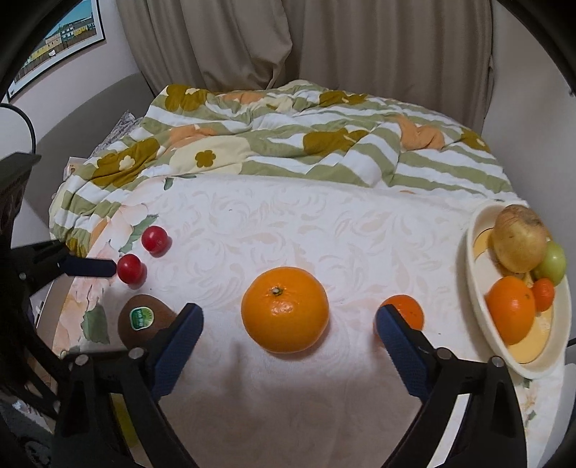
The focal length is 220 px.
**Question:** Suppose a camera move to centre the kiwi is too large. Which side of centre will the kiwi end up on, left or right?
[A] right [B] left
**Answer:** A

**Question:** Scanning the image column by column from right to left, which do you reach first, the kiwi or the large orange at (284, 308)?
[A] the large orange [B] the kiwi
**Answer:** A

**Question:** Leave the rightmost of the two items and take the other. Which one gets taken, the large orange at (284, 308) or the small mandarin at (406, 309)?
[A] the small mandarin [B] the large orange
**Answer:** B

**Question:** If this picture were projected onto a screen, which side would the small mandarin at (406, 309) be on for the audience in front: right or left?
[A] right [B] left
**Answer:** A

